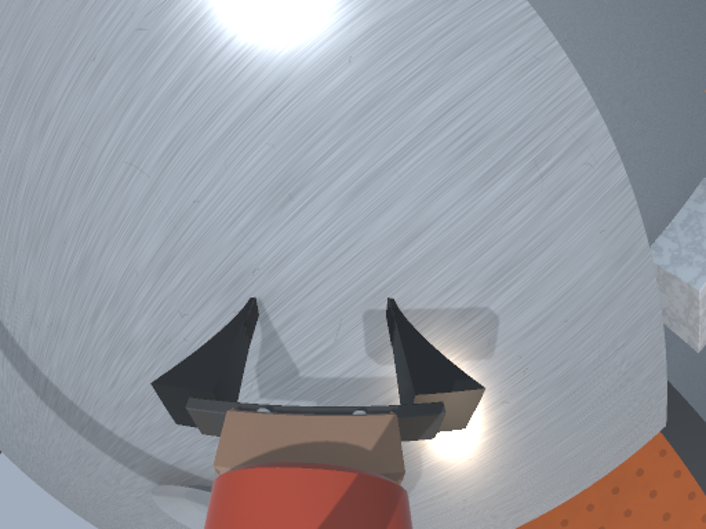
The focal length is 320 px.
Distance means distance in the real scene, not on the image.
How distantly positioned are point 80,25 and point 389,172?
0.715 ft

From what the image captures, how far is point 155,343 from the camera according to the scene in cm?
19.1

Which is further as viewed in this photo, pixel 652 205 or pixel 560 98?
pixel 652 205

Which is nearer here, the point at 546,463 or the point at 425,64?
the point at 425,64

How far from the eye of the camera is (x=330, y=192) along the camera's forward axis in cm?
15.5

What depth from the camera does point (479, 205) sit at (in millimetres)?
158

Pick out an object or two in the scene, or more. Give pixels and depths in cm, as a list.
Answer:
- plate [184,503]: 28.1 cm

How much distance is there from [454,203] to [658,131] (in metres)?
1.268

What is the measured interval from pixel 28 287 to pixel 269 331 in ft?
0.752

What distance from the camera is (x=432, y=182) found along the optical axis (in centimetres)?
15.4

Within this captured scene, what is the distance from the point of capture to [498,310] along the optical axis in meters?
0.183

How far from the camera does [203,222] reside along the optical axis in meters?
0.160

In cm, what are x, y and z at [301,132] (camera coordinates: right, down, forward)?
(-2.5, -6.3, 14.4)

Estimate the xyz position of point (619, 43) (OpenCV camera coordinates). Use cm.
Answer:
(87.2, -72.3, 60.9)

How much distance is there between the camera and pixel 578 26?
609 mm

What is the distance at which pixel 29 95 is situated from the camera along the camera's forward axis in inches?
4.67

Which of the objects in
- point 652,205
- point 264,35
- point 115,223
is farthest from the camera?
point 652,205

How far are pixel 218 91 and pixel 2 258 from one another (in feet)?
0.859
